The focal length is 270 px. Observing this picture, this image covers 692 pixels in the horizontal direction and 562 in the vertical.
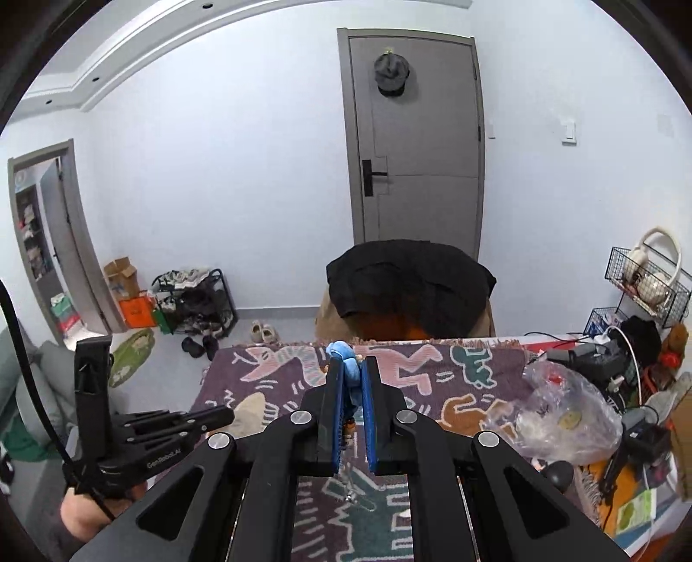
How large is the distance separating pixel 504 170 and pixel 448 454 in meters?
1.592

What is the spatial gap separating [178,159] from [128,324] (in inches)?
67.52

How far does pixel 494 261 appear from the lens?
58.01 inches

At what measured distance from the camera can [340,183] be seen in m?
1.541

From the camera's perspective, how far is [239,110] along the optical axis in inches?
50.10

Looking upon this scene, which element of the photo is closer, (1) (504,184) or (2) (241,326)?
(1) (504,184)

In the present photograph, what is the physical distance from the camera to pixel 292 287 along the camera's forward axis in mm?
1922

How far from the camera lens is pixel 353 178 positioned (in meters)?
1.514

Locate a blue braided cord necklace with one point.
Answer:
(346, 352)

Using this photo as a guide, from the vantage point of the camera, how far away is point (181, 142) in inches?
52.58

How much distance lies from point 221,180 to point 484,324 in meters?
1.715

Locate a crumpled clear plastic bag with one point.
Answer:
[562, 415]

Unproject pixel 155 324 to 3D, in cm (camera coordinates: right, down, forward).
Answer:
(-182.9, 25.0, 201.8)

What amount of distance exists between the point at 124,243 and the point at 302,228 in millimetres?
1708

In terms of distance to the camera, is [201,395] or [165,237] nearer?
[201,395]

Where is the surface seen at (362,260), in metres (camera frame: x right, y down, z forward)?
(0.036, -0.106, 0.766)

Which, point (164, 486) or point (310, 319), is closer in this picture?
point (164, 486)

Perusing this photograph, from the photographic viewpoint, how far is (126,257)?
70.14 inches

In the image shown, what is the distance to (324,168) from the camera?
4.892 ft
